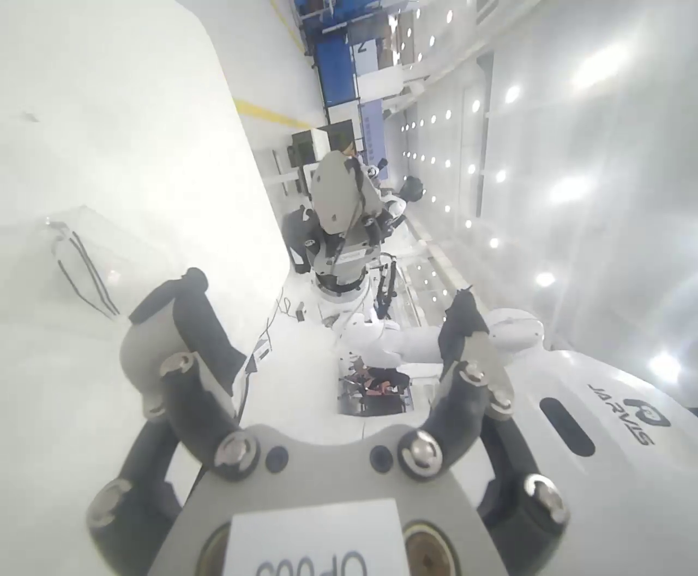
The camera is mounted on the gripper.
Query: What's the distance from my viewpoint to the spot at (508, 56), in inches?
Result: 165.4
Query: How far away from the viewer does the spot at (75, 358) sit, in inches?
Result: 8.0
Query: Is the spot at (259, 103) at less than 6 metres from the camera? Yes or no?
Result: yes
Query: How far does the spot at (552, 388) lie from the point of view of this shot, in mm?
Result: 297
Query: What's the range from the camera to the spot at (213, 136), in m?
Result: 0.435
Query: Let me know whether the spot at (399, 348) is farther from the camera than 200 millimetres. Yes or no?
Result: yes
